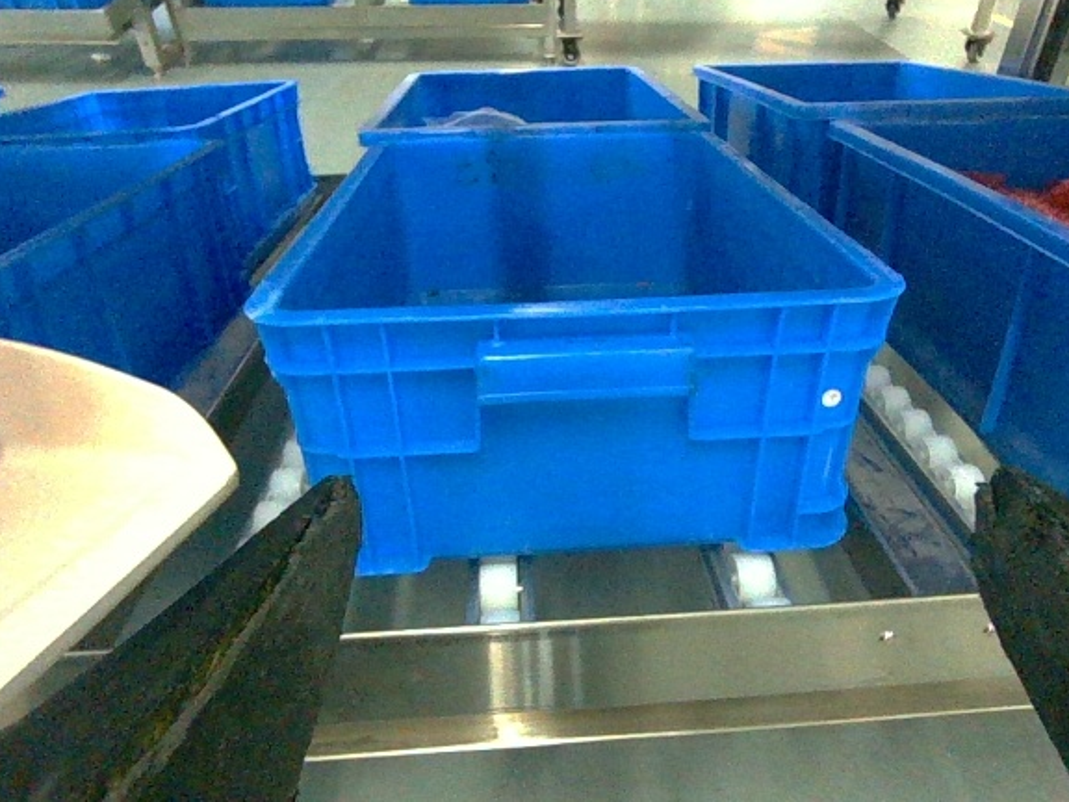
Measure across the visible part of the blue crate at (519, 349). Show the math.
True size ≈ 30.8 cm
Edges: (269, 365), (886, 326)
Size in pixels = √((886 - 269)² + (365 - 326)²) = 618 px
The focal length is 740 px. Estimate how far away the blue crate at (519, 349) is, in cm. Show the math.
Depth = focal length × true size / size in pixels = 740 × 30.8 / 618 = 36.9 cm
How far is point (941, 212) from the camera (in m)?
0.60
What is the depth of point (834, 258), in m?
0.42
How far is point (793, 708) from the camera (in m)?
0.41
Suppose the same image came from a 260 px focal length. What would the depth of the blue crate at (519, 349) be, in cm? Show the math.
Depth = focal length × true size / size in pixels = 260 × 30.8 / 618 = 13.0 cm
